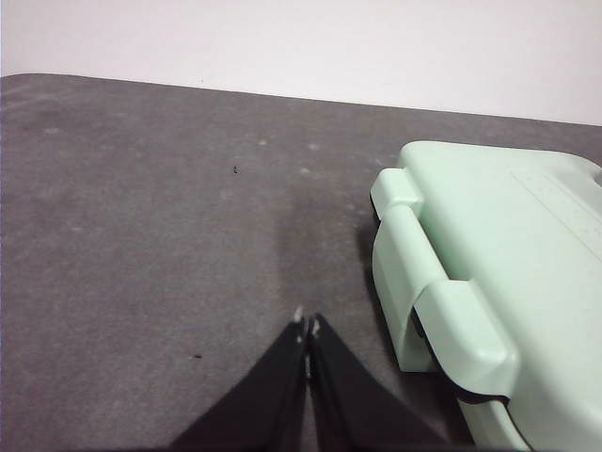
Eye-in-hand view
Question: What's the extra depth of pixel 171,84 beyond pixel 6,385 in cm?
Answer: 43.6 centimeters

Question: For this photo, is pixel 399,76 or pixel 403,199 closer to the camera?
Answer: pixel 403,199

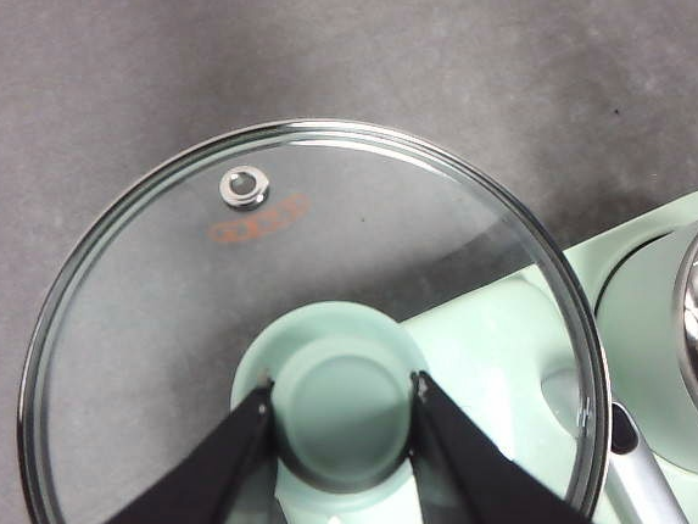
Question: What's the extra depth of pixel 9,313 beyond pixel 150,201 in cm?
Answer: 23.6 centimeters

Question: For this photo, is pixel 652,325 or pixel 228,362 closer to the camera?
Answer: pixel 652,325

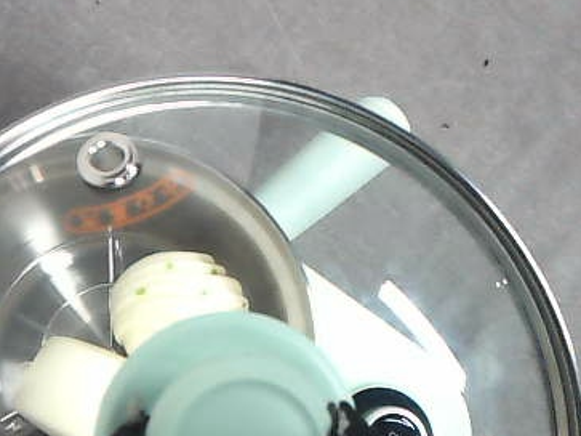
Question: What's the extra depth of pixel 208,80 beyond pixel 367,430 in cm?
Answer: 5.2 centimeters

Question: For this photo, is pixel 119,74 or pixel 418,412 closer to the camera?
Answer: pixel 418,412

